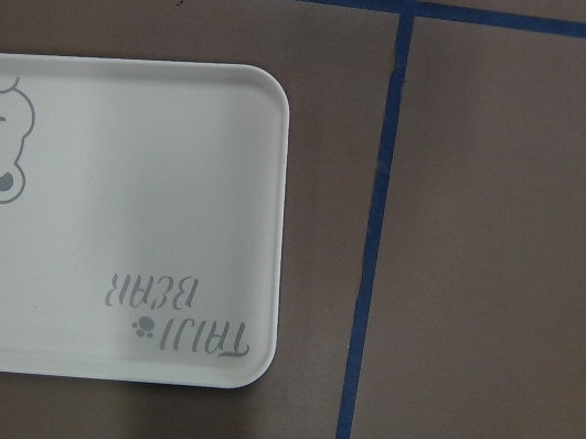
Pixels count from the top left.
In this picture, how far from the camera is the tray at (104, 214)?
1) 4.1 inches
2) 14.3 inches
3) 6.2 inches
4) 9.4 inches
2)
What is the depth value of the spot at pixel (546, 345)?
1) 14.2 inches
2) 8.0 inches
1)
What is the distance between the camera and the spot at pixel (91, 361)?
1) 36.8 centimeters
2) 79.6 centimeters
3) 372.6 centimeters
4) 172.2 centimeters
1)
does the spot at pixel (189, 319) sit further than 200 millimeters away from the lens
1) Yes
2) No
1)
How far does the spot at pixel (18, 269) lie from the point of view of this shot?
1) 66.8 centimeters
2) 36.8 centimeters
2)
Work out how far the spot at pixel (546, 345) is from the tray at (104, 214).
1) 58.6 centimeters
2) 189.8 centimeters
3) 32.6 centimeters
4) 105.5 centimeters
3)
